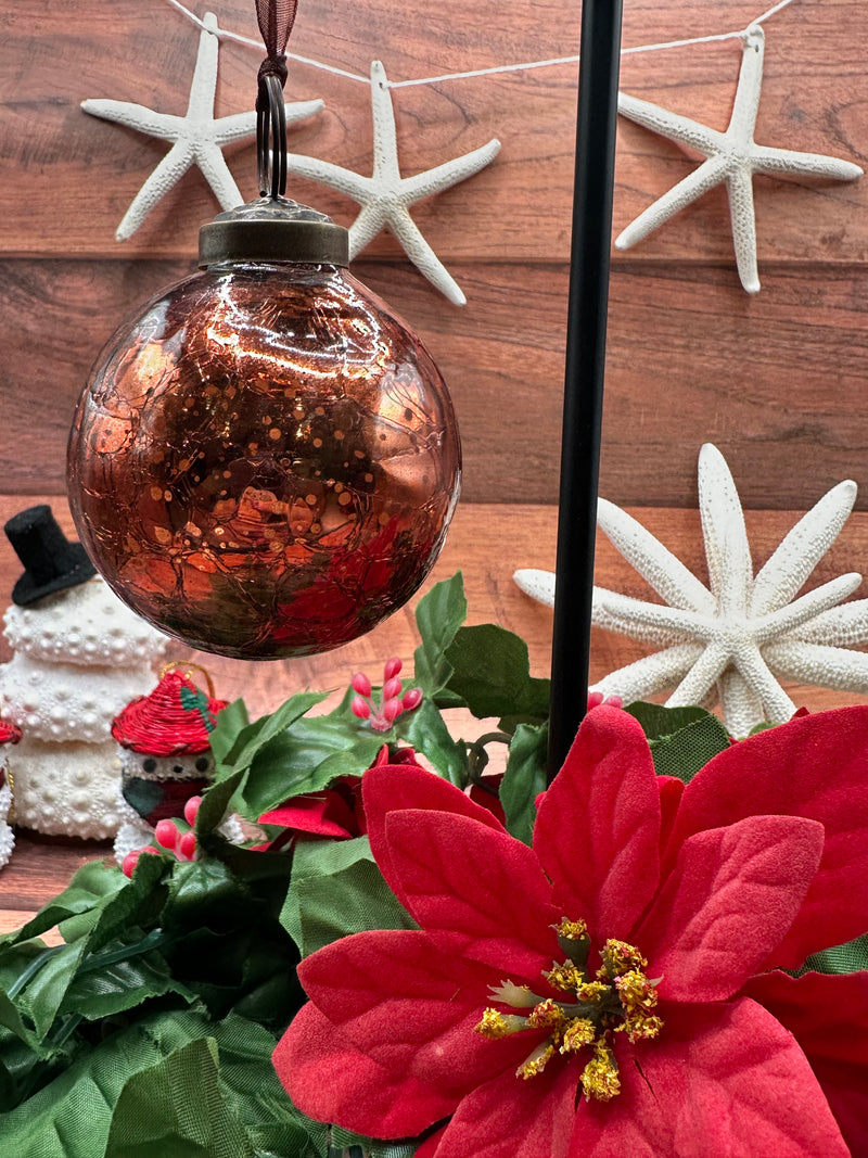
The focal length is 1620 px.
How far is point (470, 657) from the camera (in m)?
0.352
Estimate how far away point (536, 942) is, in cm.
25.4
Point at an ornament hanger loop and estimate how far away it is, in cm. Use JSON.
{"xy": [271, 138], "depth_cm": 31.0}
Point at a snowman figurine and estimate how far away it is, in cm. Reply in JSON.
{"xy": [165, 755], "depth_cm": 50.5}
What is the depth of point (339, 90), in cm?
58.6
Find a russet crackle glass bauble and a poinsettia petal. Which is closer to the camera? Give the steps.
Russet crackle glass bauble: at (264, 449), depth ≈ 29.2 cm
Poinsettia petal: at (412, 1006), depth ≈ 25.3 cm
Depths: 25.3 < 29.2
Closer to the camera: poinsettia petal
